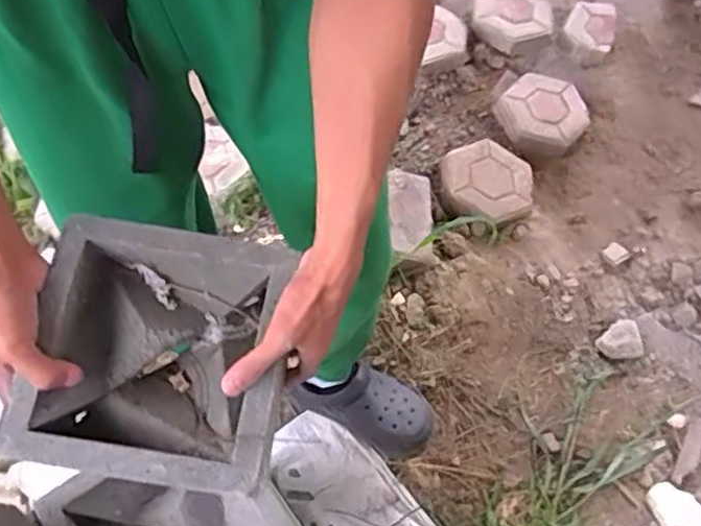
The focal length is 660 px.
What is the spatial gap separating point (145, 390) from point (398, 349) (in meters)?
0.729

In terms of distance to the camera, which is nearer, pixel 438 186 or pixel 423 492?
pixel 423 492

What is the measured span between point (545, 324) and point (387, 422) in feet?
1.466

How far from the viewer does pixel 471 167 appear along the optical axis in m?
1.426

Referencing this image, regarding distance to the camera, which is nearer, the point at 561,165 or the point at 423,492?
the point at 423,492

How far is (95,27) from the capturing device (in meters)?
0.500

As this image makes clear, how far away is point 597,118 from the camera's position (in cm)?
159.5

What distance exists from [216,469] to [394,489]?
0.685m

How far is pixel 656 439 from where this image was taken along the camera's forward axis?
1.200 metres

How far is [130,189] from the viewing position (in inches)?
25.94

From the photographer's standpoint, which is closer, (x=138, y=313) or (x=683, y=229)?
(x=138, y=313)

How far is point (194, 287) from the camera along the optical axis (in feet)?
1.892

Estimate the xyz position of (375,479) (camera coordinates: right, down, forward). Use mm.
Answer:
(43, 371, 1130)

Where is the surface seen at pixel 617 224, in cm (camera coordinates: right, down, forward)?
(60.0, -8.5, 147.3)

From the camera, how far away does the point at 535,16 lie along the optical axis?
5.338ft

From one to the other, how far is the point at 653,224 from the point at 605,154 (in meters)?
0.204

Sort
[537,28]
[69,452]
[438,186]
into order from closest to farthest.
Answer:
[69,452] → [438,186] → [537,28]

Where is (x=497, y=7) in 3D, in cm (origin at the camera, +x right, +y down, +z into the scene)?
(36.4, -63.0, 162.3)

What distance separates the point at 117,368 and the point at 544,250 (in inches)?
41.90

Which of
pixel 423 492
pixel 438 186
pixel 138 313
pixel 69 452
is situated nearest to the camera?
pixel 69 452

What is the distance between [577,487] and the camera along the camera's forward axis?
1117 millimetres

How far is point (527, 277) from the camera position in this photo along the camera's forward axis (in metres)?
1.379

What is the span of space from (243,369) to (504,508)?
2.479 feet
